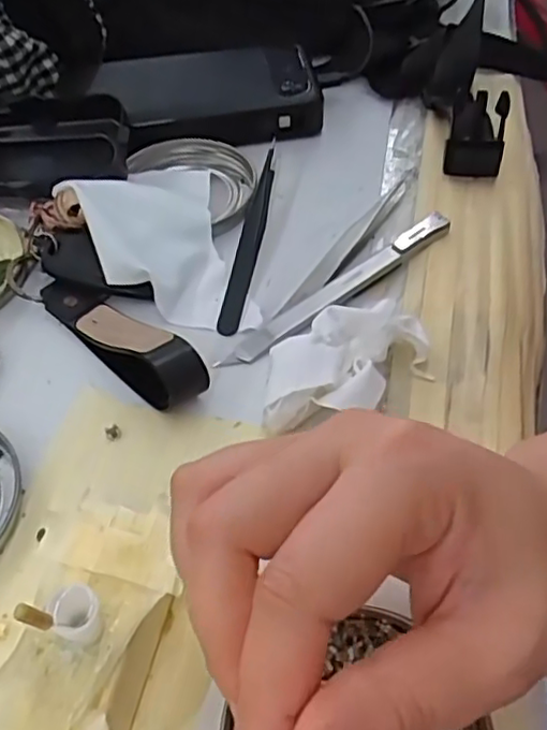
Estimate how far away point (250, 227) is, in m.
0.34
